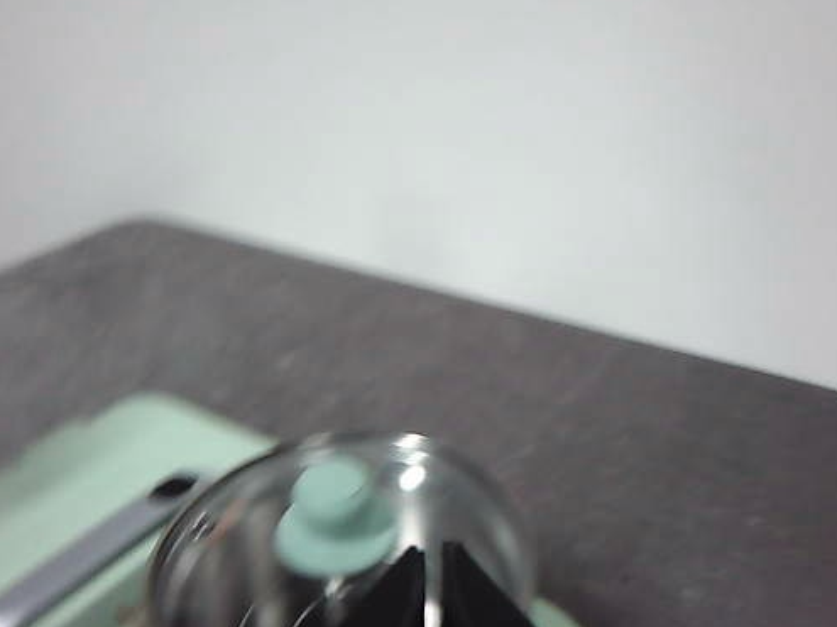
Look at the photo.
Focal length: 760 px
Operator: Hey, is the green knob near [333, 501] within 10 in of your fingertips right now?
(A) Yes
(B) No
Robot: (A) Yes
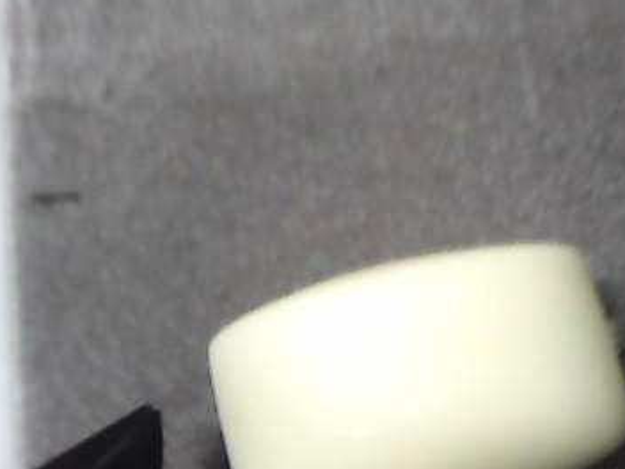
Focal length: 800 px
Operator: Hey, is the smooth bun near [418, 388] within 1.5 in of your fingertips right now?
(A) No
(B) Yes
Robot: (B) Yes
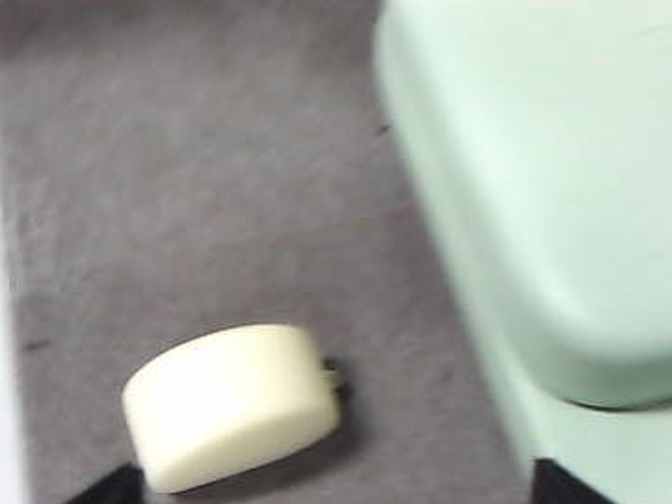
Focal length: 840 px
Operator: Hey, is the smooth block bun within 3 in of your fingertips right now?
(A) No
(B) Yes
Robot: (A) No
